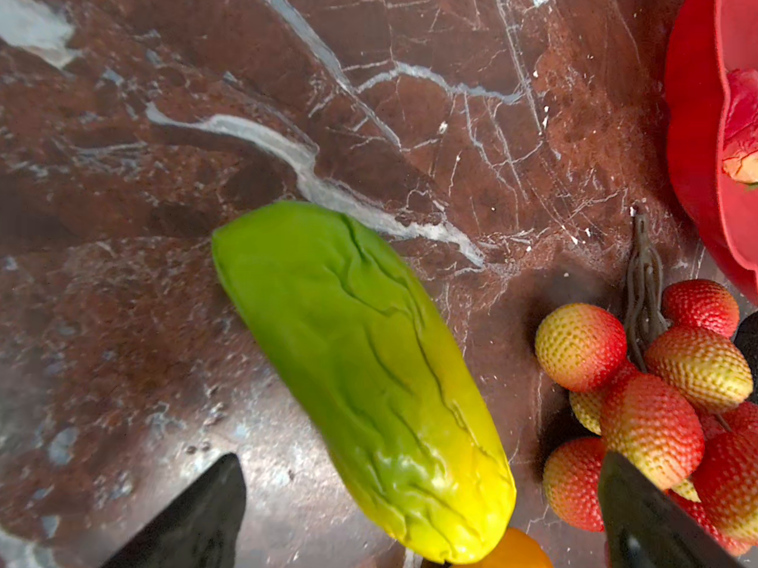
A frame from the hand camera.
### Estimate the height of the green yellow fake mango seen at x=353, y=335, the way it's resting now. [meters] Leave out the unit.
0.046

